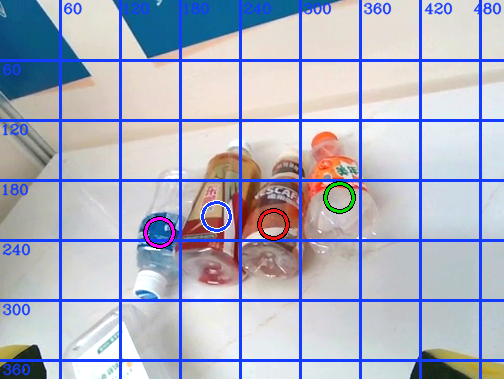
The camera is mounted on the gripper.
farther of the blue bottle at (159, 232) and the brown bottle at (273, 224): blue bottle
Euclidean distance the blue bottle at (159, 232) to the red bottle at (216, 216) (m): 0.070
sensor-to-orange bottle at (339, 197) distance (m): 0.324
